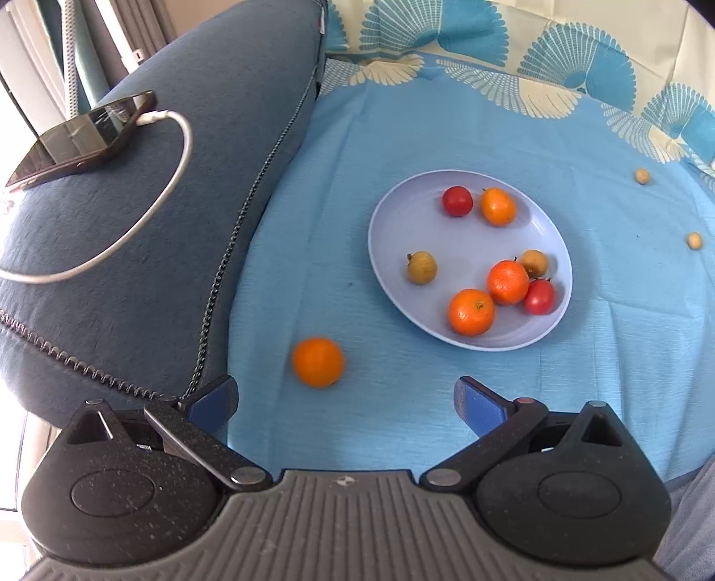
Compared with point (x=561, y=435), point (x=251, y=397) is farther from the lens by 145 mm.
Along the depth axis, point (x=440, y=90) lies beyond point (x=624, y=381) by 204 mm.
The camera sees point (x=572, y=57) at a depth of 372 mm.
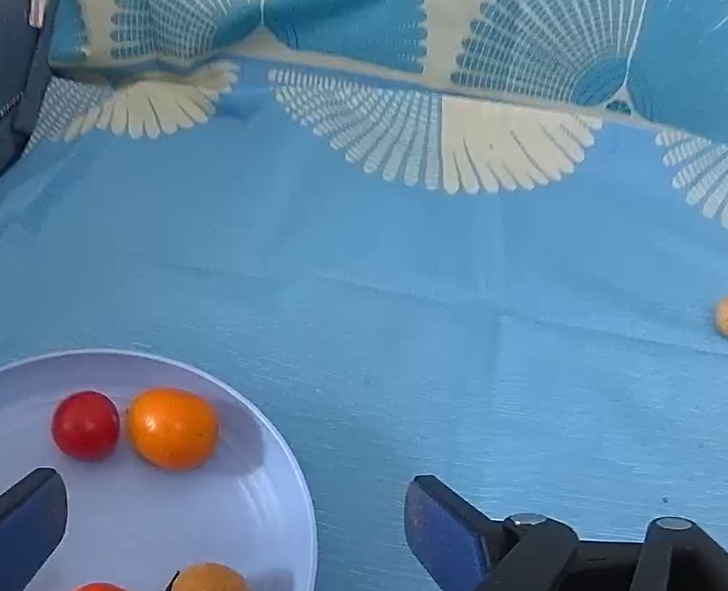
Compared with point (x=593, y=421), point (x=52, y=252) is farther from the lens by 57 mm.
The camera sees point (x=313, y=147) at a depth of 463 mm.
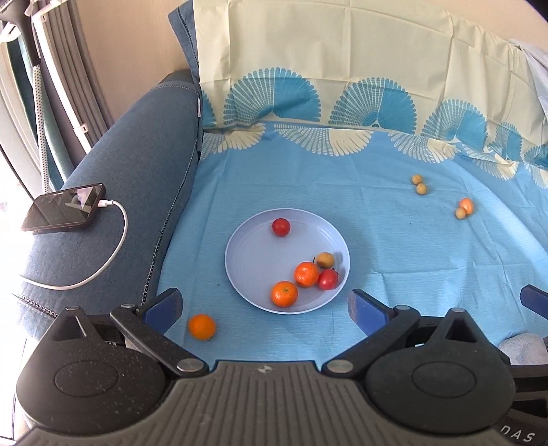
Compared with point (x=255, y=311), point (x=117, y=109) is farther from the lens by 456 mm.
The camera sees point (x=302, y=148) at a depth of 601 mm.
